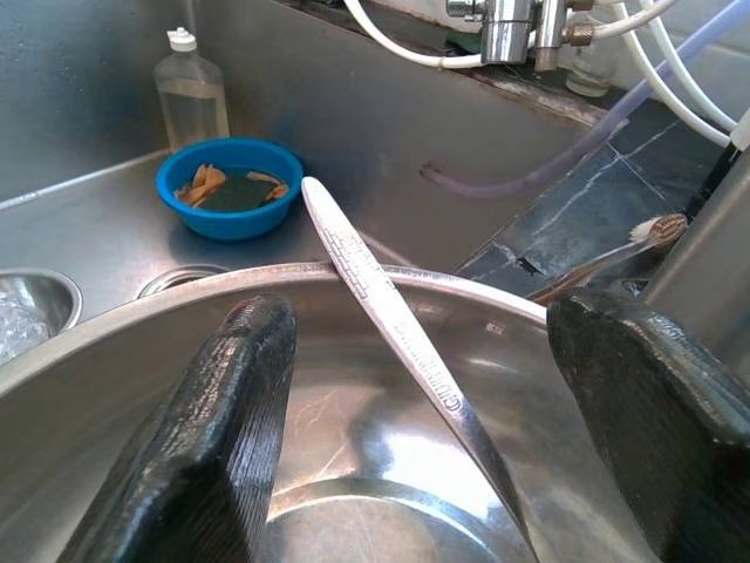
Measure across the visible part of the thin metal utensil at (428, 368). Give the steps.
Physical size ≈ 11.4 cm
Edge pixels: (302, 186), (532, 518)
Size in pixels = √((532 − 302)² + (518 − 186)²) = 404 px
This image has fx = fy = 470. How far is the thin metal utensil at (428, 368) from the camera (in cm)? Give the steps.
Distance from the camera = focal length × physical size ÷ size in pixels = 470 × 11.4 ÷ 404 = 13.3 cm
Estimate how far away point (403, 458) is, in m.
0.134
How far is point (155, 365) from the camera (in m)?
0.120
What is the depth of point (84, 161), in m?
0.578
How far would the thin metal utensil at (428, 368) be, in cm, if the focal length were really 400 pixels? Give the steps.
Distance from the camera = focal length × physical size ÷ size in pixels = 400 × 11.4 ÷ 404 = 11.3 cm
